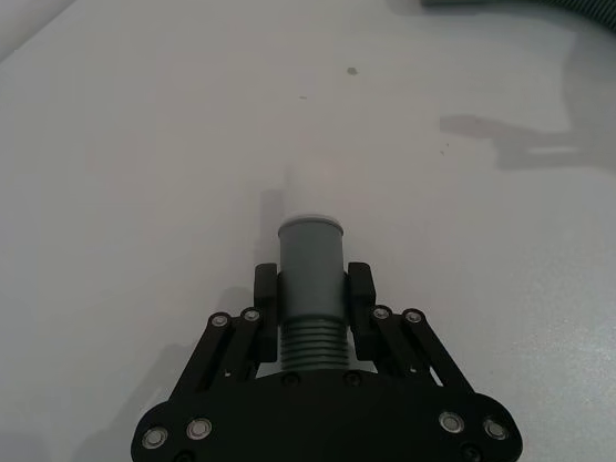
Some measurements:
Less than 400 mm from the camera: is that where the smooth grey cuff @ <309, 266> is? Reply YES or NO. YES
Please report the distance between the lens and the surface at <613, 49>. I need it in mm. 239 mm
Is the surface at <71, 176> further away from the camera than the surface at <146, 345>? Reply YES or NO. YES
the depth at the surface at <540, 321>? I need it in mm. 167 mm
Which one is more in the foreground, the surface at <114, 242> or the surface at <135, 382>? the surface at <135, 382>
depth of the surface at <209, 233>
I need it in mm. 171 mm
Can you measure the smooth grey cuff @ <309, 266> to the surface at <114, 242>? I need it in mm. 76 mm
